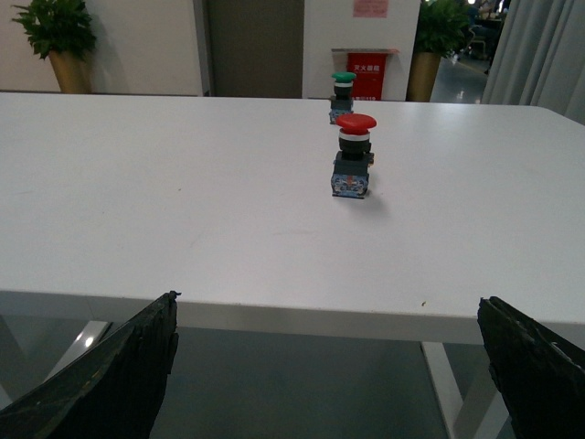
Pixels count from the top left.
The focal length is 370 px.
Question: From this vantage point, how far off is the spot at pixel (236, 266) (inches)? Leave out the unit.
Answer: 11.0

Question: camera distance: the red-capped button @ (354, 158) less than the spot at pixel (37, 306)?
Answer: No.

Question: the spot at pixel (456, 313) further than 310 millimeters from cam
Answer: No.

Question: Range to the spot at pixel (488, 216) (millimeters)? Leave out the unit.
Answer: 348

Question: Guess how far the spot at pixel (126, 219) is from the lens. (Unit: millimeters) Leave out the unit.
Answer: 339

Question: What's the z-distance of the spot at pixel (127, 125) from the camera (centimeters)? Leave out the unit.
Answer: 58.8

